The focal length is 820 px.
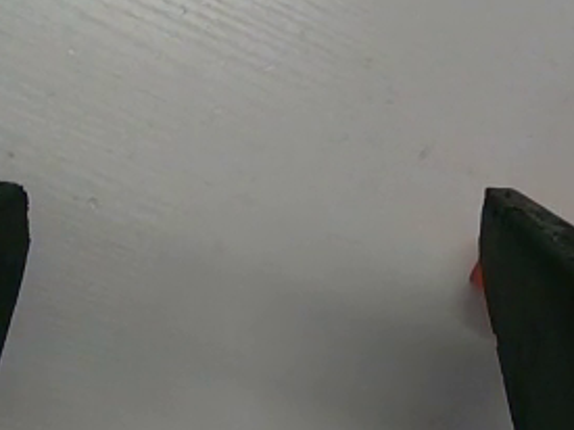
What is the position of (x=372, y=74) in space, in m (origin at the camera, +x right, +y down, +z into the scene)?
(0.036, -0.059, 0.339)

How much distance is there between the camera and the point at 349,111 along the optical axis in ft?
1.11

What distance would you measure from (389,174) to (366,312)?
0.200 ft

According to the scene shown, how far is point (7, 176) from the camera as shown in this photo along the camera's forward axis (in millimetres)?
291

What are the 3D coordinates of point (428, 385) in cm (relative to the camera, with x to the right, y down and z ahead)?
(6.5, 7.7, 38.7)

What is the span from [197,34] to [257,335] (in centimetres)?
12.6

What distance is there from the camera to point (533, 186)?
0.39 meters

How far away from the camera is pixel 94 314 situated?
0.32 meters

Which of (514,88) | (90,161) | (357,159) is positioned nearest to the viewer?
(90,161)

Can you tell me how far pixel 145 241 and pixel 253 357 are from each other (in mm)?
70

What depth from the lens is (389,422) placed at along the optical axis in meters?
0.38

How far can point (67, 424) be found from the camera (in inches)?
12.69

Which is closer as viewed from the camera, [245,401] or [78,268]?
[78,268]

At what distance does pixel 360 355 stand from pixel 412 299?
0.111 ft

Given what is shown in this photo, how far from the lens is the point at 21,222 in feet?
0.50

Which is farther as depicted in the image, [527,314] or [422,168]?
[422,168]

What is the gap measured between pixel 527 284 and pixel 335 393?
0.25 m

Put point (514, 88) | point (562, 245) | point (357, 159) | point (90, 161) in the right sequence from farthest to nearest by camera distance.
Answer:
point (514, 88), point (357, 159), point (90, 161), point (562, 245)

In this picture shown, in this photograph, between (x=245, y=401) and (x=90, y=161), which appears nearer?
(x=90, y=161)

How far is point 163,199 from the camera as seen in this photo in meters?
0.32

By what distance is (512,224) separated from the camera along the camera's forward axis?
0.13 metres

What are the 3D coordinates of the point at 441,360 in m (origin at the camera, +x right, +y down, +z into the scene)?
(0.071, 0.065, 0.386)

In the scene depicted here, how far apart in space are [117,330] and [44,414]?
1.59 inches
